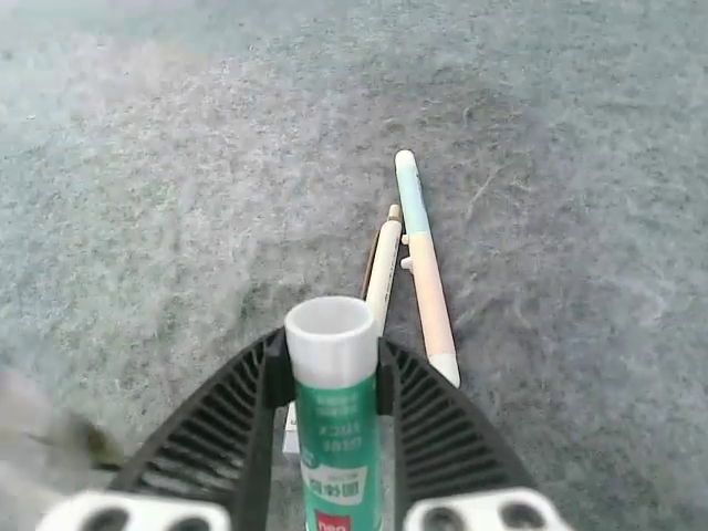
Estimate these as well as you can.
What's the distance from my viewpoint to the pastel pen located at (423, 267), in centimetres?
23.0 cm
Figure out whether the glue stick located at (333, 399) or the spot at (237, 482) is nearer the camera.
the spot at (237, 482)
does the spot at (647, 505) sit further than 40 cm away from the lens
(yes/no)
no
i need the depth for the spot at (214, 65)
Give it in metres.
0.380 m
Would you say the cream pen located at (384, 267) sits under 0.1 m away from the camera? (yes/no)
no
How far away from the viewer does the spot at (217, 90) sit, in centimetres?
36.1 cm
